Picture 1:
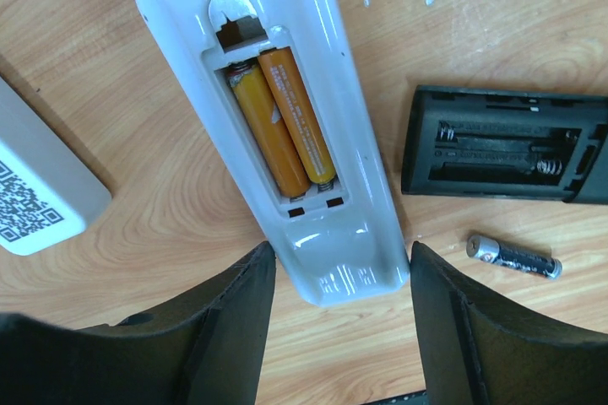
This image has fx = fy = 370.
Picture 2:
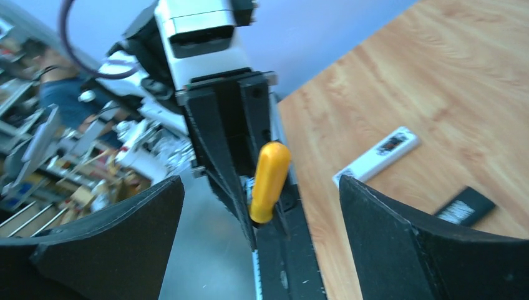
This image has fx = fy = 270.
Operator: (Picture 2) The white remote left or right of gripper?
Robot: right
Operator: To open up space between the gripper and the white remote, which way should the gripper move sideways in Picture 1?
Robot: right
